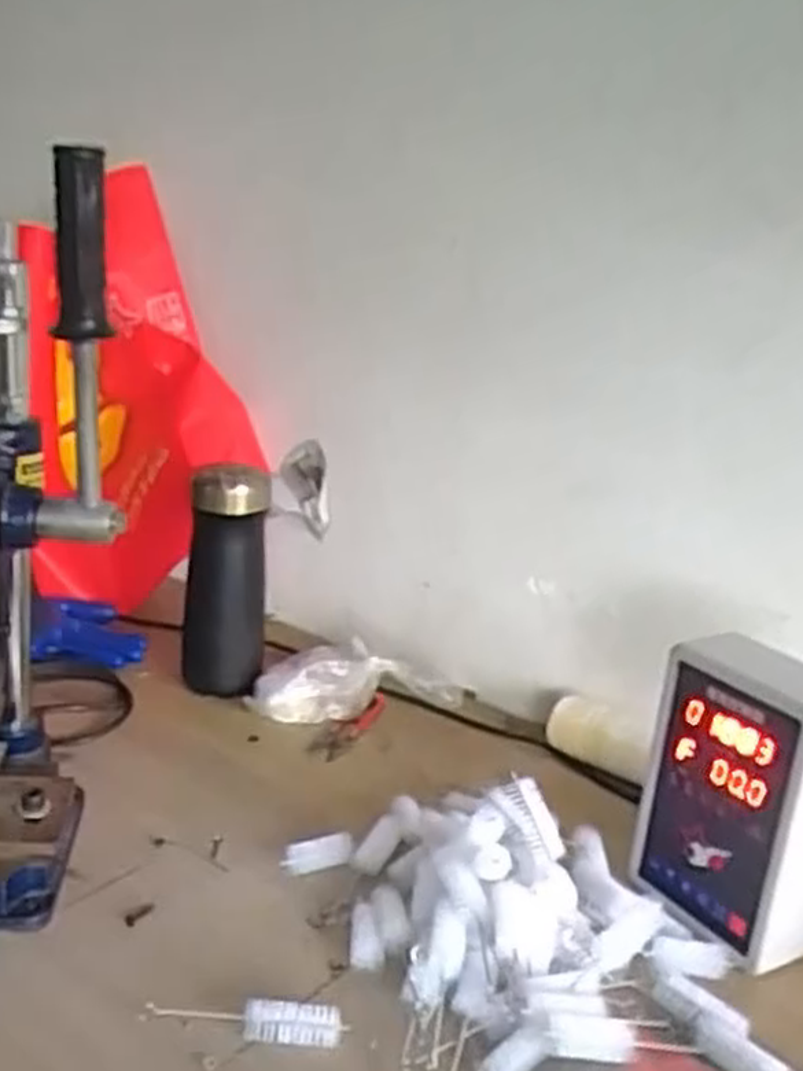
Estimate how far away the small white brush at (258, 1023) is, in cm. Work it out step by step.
Edges: (146, 1012), (347, 1028)
Physical size parallel to the image plane ~ 10.7 cm
Size in pixels = sqrt((347 - 146)**2 + (1028 - 1012)**2) = 202 px
Focal length ~ 1030 px
Distance from the camera = focal length * physical size / size in pixels = 1030 * 10.7 / 202 = 54.6 cm
